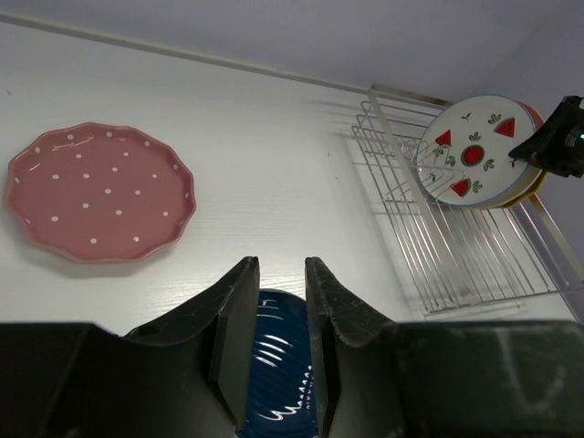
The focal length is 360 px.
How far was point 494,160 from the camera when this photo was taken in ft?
1.975

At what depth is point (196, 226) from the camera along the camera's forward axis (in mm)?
448

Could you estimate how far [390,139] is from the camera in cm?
59.9

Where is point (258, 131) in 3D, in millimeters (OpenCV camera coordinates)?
(-59, -152, 589)

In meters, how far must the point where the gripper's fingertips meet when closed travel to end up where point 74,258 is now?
0.300

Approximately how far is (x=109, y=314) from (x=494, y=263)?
25.54 inches

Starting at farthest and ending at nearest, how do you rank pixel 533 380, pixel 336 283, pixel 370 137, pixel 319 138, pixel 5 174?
pixel 370 137, pixel 319 138, pixel 5 174, pixel 336 283, pixel 533 380

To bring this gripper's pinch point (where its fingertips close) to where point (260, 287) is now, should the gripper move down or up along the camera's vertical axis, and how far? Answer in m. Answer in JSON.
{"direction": "down", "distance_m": 0.062}

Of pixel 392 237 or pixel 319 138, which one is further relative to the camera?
pixel 319 138

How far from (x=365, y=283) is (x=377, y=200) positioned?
0.173m

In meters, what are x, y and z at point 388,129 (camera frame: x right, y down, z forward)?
(0.160, -0.162, 0.608)

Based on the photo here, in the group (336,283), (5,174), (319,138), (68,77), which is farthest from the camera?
(319,138)

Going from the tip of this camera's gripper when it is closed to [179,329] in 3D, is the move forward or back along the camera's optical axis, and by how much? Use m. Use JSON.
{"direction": "back", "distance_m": 0.076}

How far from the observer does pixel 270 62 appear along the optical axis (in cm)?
71.3

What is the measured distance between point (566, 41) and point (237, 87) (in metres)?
0.687

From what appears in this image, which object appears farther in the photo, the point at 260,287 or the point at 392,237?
the point at 392,237

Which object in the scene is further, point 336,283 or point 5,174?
point 5,174

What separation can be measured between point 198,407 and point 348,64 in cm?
80.3

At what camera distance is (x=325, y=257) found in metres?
0.508

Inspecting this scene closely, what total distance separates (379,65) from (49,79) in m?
0.622

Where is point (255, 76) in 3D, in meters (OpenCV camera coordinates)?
(-0.072, -0.278, 0.667)

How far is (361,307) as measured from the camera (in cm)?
9.0

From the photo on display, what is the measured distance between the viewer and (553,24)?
0.755 metres

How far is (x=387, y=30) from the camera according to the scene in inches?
28.02

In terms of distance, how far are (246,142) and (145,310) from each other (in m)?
0.302

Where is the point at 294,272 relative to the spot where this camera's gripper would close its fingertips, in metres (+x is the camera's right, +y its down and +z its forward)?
(0.005, 0.047, 0.323)

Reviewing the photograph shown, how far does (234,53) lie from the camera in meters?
0.676
